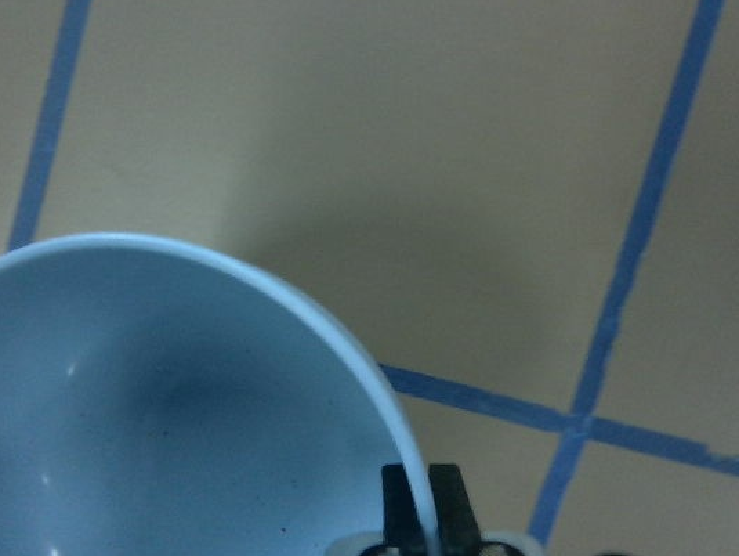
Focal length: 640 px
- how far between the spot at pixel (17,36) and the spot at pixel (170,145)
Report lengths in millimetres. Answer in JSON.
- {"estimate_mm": 75}
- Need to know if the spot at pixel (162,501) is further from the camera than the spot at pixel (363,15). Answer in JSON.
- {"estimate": false}
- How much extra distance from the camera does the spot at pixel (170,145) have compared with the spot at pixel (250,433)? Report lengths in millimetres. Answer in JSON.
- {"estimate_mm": 67}
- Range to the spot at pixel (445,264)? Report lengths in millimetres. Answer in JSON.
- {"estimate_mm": 260}
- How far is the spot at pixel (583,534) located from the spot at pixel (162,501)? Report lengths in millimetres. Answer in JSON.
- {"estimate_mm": 174}
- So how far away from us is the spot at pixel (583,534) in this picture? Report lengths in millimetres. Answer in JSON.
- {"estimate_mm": 266}
